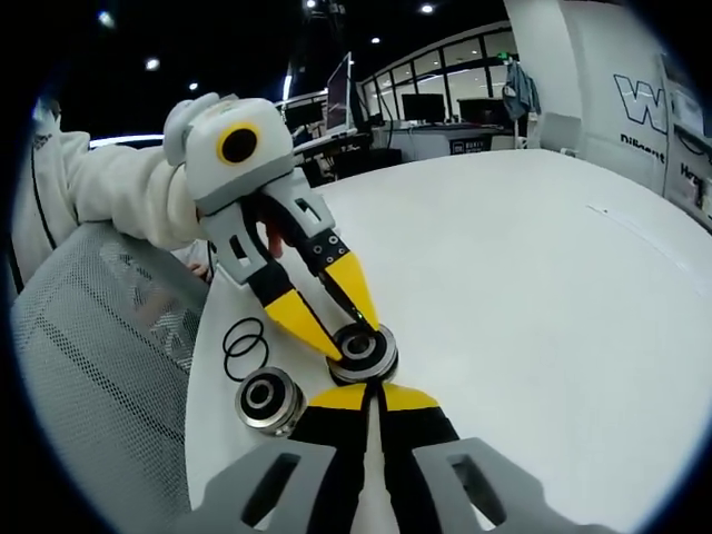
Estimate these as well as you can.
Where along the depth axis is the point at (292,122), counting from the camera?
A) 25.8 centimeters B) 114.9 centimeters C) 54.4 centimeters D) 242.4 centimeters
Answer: D) 242.4 centimeters
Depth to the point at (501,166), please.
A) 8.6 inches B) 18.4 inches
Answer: B) 18.4 inches
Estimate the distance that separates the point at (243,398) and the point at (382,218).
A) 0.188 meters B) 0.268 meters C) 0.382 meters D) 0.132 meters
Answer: B) 0.268 meters
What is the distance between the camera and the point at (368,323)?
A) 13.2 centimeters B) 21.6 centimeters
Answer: A) 13.2 centimeters
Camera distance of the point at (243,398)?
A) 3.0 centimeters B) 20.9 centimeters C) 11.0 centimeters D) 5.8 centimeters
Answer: C) 11.0 centimeters
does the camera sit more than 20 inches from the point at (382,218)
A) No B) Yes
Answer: A) No
